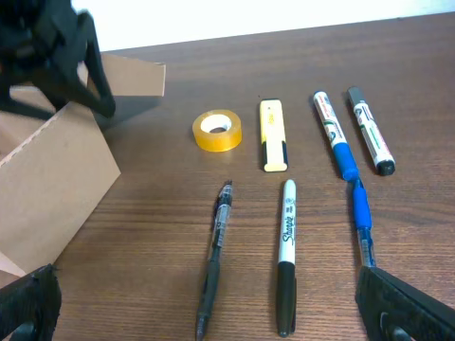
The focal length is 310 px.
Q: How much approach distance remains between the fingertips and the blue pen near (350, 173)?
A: 182 mm
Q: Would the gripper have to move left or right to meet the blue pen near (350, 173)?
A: Right
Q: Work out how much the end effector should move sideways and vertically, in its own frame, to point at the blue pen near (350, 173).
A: 125 mm to the right; 49 mm down
